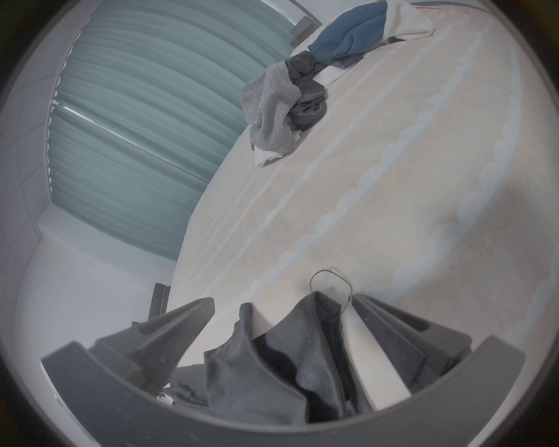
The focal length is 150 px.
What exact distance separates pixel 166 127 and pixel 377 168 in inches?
64.12

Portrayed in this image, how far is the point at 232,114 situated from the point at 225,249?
51.60 inches

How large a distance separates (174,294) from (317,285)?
852 millimetres

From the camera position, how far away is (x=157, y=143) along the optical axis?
106.9cm

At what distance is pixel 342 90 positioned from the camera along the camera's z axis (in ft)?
0.66

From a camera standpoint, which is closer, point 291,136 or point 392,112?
point 392,112

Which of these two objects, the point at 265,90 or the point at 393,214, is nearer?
the point at 393,214

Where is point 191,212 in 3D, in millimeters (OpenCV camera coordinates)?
(-1070, -136, 1676)

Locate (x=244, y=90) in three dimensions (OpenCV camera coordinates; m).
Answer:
(-0.070, -0.268, 0.237)

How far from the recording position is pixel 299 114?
213 millimetres

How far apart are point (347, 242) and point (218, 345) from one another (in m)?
0.24

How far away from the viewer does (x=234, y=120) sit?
1128 mm

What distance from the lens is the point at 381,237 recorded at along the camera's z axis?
94 millimetres

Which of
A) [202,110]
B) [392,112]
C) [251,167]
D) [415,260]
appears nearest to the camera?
[415,260]

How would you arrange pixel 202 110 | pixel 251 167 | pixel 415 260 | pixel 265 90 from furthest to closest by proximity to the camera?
pixel 202 110
pixel 251 167
pixel 265 90
pixel 415 260

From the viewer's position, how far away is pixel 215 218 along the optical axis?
1.550 feet

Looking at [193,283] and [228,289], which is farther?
[193,283]

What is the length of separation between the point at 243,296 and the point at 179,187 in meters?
1.69

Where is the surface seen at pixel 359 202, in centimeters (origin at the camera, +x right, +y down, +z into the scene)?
(6.8, -1.8, 11.7)

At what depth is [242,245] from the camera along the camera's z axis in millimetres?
243

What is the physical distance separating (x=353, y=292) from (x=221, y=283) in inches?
9.26

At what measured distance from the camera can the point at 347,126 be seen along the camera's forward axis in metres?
0.16

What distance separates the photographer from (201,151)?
4.084ft
